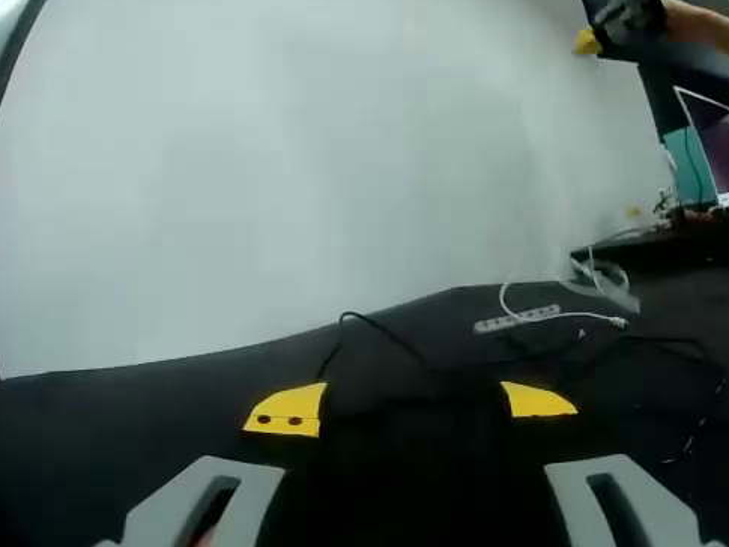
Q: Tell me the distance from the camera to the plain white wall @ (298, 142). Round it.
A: approximately 64 cm
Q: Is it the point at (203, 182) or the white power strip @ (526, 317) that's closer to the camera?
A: the white power strip @ (526, 317)
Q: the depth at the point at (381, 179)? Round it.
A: approximately 73 cm
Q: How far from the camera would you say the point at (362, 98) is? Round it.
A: approximately 71 cm
